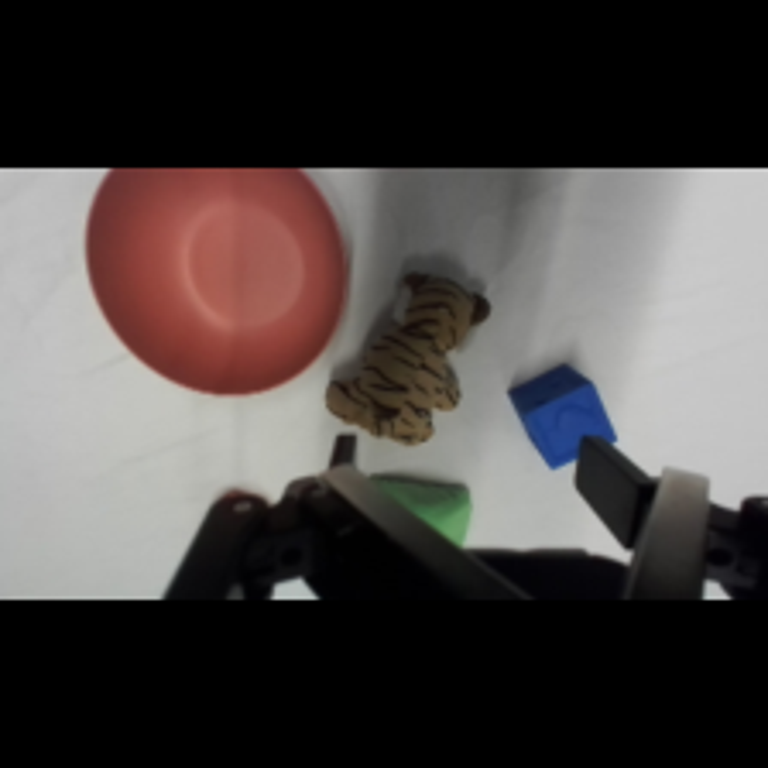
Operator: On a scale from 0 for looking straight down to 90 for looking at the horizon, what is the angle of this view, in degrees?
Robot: 17
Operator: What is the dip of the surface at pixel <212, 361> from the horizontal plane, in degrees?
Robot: 64
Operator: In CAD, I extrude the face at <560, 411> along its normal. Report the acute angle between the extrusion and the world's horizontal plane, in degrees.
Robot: 88
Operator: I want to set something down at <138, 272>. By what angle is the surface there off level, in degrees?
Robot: 66
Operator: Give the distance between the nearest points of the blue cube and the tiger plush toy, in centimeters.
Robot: 4.1
